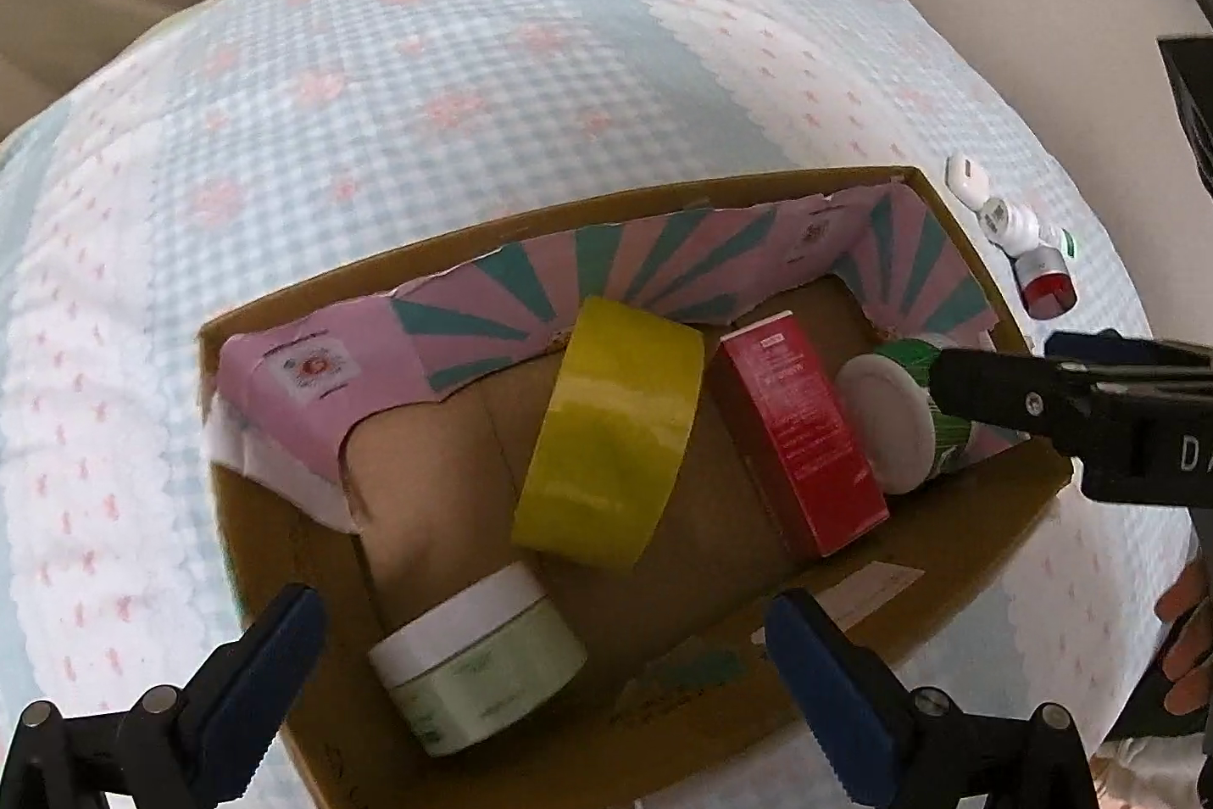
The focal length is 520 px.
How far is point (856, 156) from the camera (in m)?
0.293
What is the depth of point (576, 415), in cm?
14.6
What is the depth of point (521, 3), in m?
0.327
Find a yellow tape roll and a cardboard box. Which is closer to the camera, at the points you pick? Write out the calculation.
Yellow tape roll: pixel (611, 445), depth ≈ 14.5 cm
Cardboard box: pixel (770, 387), depth ≈ 20.2 cm
Comparison: 14.5 < 20.2
Closer to the camera: yellow tape roll
